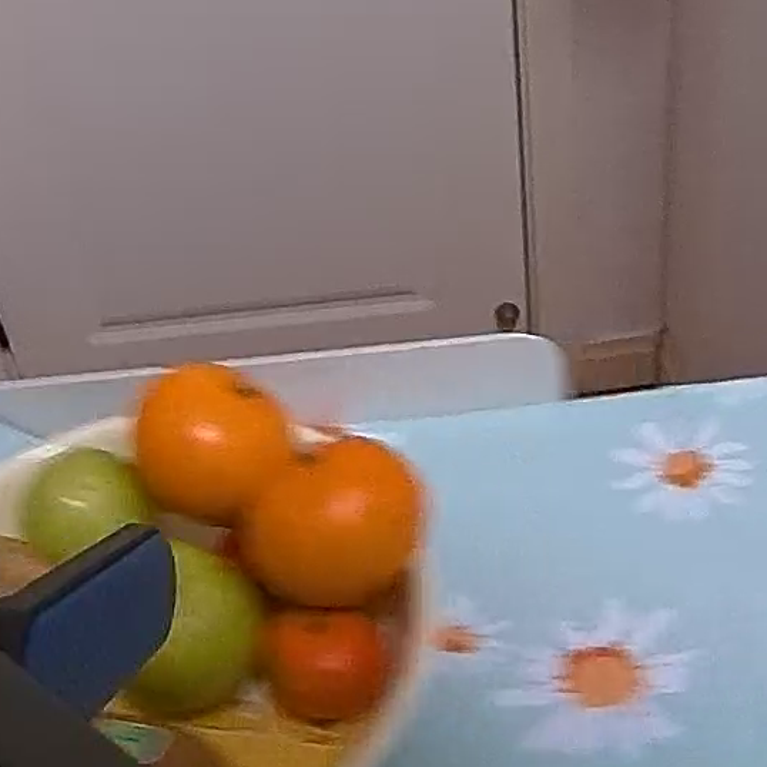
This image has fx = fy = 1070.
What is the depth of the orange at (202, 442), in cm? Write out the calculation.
Physical size ~ 5.2 cm
Endpoints: (152, 496), (257, 385)
Size in the image = sqrt((257 - 152)**2 + (496 - 385)**2) = 153 px
Depth = focal length * physical size / size in the image = 1070 * 5.2 / 153 = 36.4 cm
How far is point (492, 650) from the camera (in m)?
0.345
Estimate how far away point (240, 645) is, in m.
0.306
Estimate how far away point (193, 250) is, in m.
1.378
